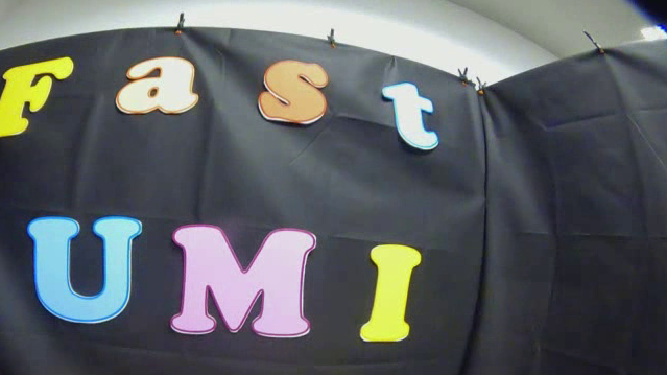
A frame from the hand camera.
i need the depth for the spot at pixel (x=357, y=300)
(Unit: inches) 33.4 inches
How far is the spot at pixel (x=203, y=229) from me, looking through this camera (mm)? 770 millimeters
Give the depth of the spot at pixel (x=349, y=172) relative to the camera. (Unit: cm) 93.1 centimeters
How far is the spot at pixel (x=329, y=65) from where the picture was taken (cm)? 100.0 centimeters
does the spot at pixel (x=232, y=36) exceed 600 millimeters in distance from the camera Yes
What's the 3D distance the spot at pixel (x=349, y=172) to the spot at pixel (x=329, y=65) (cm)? 39.8 centimeters
